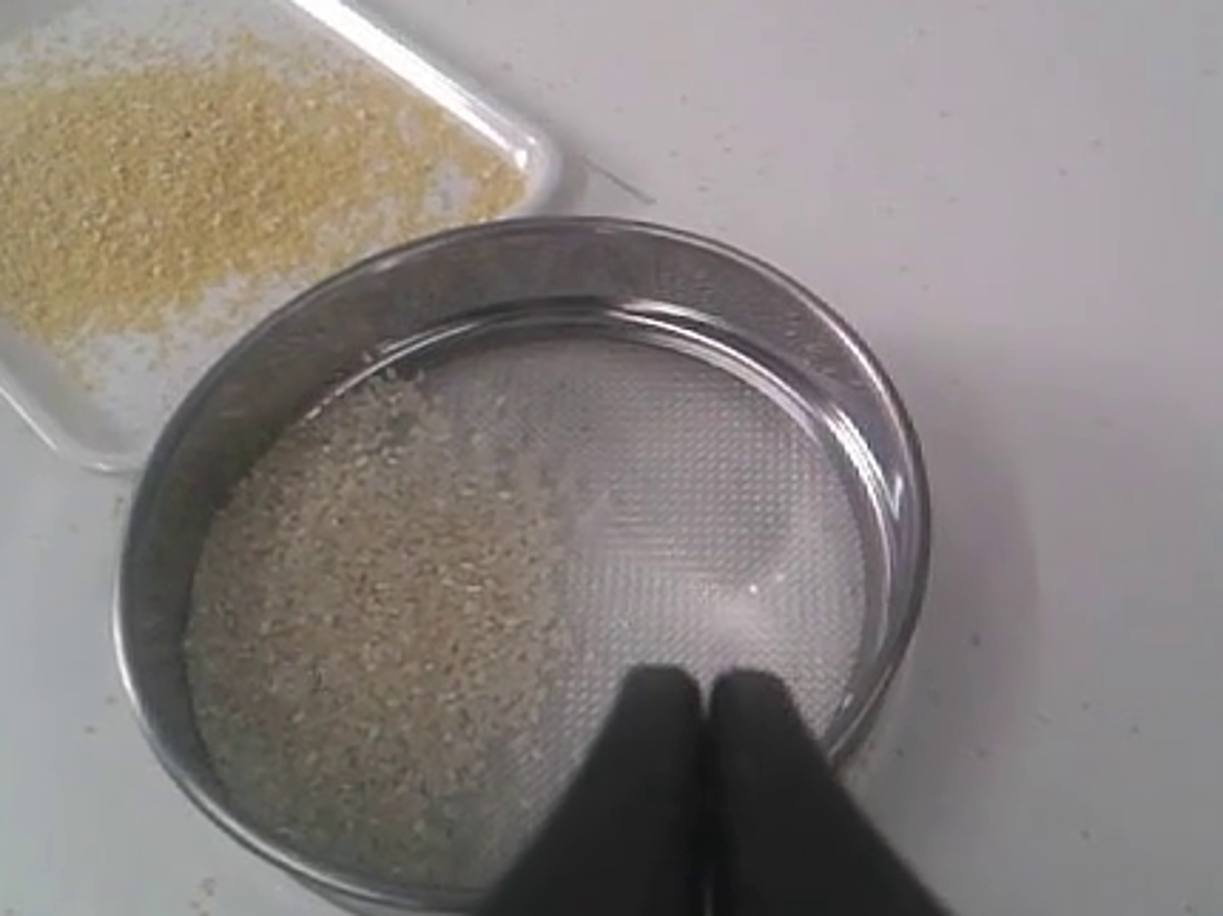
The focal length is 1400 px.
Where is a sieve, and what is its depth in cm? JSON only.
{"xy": [726, 436], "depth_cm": 43.2}
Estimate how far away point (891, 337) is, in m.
0.456
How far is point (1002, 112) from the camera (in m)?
0.519
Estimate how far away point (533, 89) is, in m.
0.527
